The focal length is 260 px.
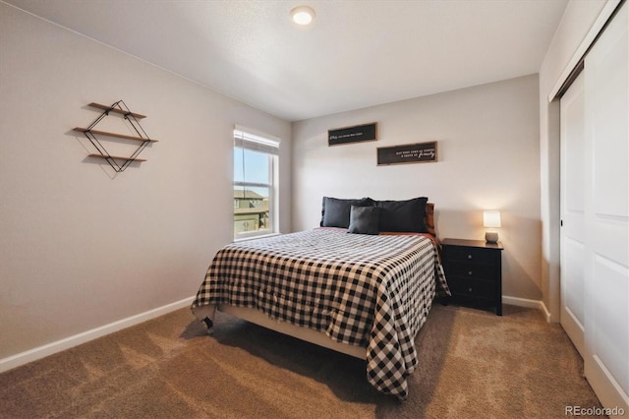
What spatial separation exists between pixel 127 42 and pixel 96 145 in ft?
2.87

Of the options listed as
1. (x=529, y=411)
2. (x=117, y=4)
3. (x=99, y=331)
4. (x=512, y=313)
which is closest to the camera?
(x=529, y=411)

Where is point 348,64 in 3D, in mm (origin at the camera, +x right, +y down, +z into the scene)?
(318, -1359, 2457)

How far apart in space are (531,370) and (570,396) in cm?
23

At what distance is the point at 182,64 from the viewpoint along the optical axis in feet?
8.14

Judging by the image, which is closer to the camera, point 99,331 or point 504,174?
point 99,331

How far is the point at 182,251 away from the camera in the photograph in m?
2.76

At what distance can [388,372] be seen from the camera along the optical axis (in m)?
1.27

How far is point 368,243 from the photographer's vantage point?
91.7 inches

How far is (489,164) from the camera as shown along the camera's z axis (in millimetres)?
2869

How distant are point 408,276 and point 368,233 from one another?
1188 mm

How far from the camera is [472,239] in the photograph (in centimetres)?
295

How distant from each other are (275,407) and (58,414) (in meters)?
1.10

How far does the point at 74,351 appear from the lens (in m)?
1.91

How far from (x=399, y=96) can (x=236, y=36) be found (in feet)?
6.70

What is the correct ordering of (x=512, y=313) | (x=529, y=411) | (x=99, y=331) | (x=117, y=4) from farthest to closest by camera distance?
(x=512, y=313), (x=99, y=331), (x=117, y=4), (x=529, y=411)

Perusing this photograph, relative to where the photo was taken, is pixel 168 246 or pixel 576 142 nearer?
pixel 576 142

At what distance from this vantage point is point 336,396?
1435mm

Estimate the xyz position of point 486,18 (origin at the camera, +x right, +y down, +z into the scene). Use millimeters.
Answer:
(1214, -1353, 1854)

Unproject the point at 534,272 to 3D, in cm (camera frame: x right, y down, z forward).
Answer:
(223, 64, 265)

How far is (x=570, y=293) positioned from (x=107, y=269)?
3.68m

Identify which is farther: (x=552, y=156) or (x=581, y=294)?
(x=552, y=156)

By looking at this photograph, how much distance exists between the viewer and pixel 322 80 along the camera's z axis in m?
2.78
